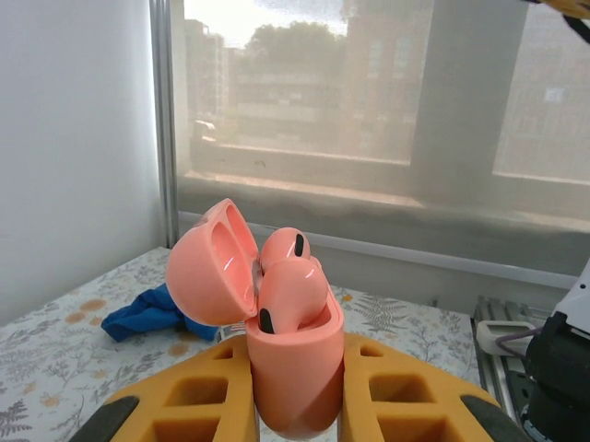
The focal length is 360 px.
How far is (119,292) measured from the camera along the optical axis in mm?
680

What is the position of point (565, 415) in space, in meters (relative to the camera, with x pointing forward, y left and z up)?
(0.374, -0.285, -0.202)

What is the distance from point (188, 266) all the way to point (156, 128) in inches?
33.79

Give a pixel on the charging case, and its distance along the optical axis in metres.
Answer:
(293, 368), 0.070 metres

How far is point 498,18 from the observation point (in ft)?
2.059

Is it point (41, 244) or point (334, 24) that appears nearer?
point (41, 244)

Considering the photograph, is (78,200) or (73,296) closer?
(73,296)

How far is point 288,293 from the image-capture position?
0.075 m

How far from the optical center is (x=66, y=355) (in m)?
0.509

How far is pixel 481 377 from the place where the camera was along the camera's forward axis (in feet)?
1.695

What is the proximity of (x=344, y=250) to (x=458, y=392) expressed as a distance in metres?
0.790

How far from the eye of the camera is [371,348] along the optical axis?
0.083 meters

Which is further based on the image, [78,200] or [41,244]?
[78,200]

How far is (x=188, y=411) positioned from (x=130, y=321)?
0.523 meters

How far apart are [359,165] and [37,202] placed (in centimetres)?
61.6

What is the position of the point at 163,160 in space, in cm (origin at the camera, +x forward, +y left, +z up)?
(86.3, 30.4, 14.5)

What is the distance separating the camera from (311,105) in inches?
30.48

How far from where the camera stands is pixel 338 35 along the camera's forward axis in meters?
0.713
